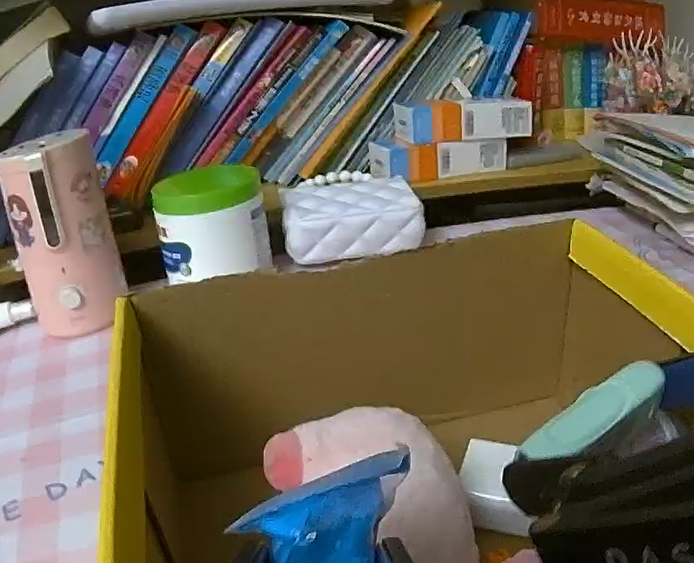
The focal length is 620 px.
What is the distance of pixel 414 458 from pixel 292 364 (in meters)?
0.099

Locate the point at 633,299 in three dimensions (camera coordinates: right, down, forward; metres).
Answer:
(0.140, 0.004, 0.282)

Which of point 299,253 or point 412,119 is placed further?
point 412,119

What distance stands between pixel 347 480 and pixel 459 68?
0.648 m

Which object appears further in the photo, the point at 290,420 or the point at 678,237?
the point at 678,237

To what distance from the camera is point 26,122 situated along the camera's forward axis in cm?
57.2

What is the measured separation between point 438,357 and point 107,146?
0.447 meters

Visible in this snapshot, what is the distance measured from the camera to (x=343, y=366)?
32.1cm

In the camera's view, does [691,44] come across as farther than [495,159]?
Yes

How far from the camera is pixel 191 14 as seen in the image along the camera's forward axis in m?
0.564

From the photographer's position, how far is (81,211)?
46.8 cm

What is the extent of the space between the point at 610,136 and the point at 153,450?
0.619 m

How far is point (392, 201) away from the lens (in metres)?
0.565

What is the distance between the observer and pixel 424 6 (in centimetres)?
67.8

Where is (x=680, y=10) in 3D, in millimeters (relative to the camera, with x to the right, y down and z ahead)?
(481, -424, 756)

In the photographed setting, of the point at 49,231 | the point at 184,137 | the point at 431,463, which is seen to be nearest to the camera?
the point at 431,463

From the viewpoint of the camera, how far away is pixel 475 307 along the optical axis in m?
0.329

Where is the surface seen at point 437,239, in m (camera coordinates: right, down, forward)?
(0.091, -0.044, 0.624)

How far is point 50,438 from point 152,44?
41.4 cm

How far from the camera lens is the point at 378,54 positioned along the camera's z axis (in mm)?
660

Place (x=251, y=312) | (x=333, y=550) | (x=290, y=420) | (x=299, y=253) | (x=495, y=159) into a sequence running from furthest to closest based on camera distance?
(x=495, y=159), (x=299, y=253), (x=290, y=420), (x=251, y=312), (x=333, y=550)

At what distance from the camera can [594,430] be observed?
7.12 inches

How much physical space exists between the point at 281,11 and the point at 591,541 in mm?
618
